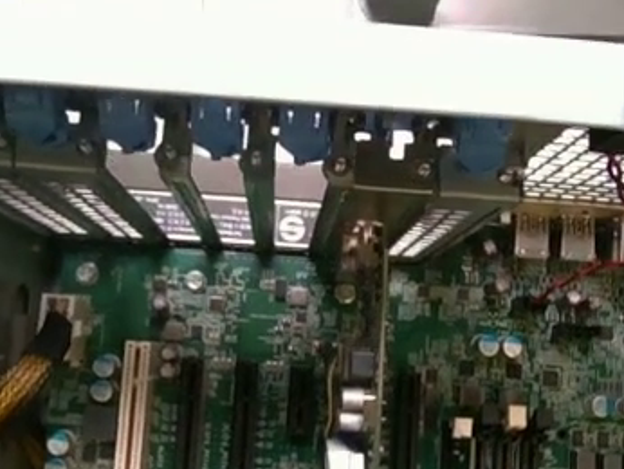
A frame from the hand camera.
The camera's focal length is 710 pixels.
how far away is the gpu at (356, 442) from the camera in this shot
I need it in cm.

20.2 cm

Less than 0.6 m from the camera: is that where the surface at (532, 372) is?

yes

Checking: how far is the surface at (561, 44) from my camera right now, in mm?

136 mm

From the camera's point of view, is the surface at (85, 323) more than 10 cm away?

yes

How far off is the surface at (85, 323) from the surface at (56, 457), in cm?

5.1 cm

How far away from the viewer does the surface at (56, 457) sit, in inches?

10.1 in

